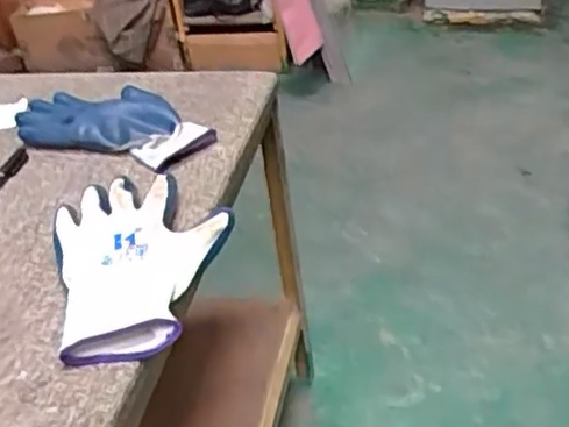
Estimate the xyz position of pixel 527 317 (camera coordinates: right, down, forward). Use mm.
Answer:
(415, 177, 1244)

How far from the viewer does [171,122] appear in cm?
79.5

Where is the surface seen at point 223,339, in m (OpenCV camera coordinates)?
(-0.083, 0.175, 1.050)

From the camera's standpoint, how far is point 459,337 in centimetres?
121.8

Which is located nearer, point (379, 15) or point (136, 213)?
point (136, 213)

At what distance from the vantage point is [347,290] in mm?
1404

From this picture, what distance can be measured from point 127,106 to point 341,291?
690 millimetres

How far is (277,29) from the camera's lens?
6.747 feet

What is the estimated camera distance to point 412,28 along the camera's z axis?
94.30 inches

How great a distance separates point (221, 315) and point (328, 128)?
73.2cm

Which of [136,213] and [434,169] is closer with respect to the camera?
[136,213]

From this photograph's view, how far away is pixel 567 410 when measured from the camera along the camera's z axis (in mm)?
1097

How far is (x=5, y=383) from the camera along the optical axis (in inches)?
20.44

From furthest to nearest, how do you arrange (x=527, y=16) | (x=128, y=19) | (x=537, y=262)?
1. (x=527, y=16)
2. (x=128, y=19)
3. (x=537, y=262)

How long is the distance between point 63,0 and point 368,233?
1268 millimetres

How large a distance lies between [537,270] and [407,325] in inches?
12.63

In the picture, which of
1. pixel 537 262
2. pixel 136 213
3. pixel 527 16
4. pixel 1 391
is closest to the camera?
pixel 1 391

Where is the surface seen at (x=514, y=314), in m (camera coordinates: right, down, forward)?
(0.396, 0.174, 1.254)

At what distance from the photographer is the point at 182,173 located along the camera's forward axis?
2.384ft

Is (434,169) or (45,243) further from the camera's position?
(434,169)

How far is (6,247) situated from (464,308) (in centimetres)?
82.5

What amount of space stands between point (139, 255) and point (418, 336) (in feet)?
2.46

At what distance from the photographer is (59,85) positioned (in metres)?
0.90
